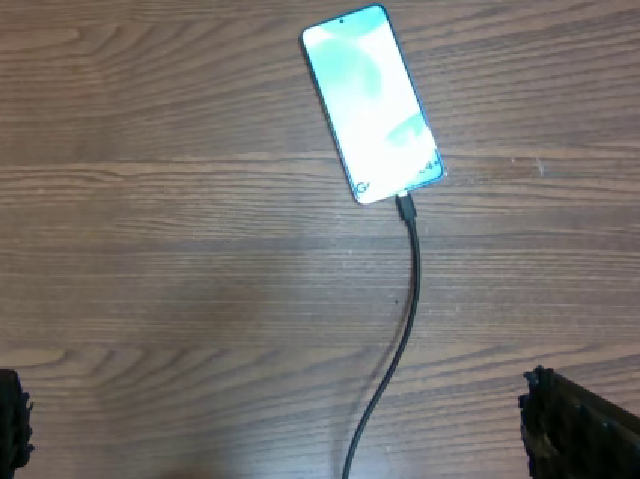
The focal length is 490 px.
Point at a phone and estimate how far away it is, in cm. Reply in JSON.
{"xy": [392, 163], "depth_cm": 39.9}
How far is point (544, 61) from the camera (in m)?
0.404
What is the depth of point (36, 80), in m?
0.434
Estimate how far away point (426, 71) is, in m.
0.410
